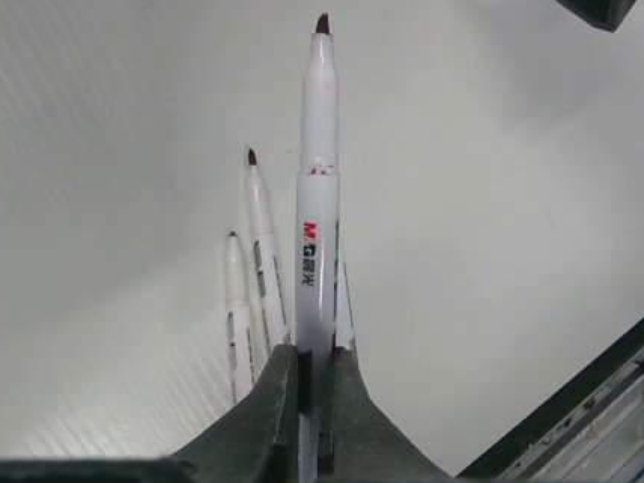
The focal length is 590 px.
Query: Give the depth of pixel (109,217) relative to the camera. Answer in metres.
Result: 0.229 m.
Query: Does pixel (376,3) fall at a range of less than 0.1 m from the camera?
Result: no
